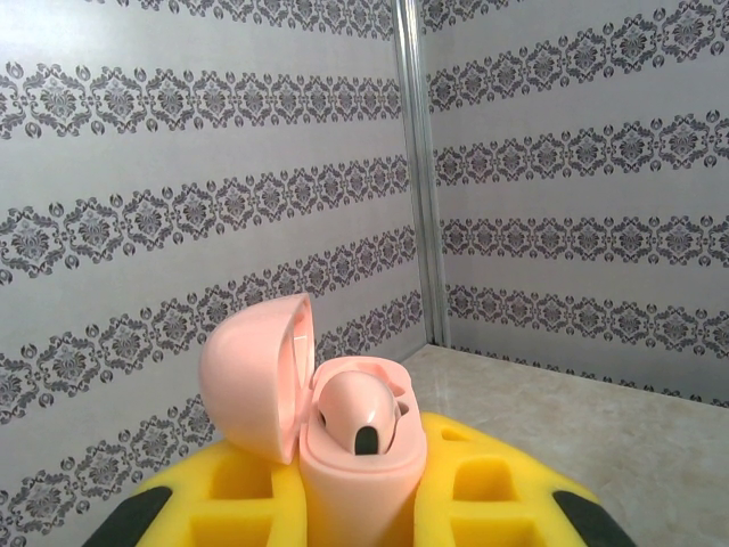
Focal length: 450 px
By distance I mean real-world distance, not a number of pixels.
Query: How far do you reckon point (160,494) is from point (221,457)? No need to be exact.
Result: 1 cm
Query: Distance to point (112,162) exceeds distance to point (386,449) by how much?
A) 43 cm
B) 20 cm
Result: A
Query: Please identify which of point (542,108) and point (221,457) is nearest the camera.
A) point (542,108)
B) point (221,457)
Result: B
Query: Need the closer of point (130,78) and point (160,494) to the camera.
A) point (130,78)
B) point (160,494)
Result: B
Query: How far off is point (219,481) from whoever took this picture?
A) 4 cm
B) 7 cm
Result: B
